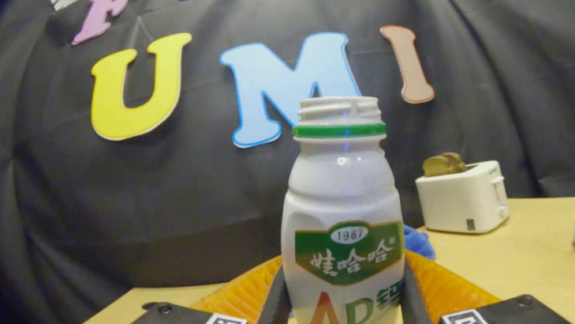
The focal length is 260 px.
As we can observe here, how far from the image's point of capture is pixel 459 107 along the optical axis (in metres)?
0.725

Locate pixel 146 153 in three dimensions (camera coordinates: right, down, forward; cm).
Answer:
(-38.1, -1.7, 60.1)

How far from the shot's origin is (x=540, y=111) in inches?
20.80

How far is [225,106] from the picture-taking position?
2.060ft

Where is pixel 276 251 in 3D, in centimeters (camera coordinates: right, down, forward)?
(-3.8, 26.3, 62.9)

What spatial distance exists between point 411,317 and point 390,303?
0.023m

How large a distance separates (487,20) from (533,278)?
1.016 meters

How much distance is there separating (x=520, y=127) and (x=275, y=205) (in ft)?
2.936

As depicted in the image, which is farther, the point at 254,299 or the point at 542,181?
the point at 542,181

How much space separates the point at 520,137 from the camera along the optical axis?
2.073ft

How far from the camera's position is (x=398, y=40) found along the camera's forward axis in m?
0.700

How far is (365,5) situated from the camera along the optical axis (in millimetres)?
706

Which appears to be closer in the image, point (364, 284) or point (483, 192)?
point (364, 284)

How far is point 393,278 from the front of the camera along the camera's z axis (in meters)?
0.095

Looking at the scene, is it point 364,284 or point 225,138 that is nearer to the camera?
point 364,284

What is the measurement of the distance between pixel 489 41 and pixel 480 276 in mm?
936

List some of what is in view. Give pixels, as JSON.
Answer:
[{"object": "water bottle", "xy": [343, 227]}]

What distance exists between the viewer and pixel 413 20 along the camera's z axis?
2.410 ft
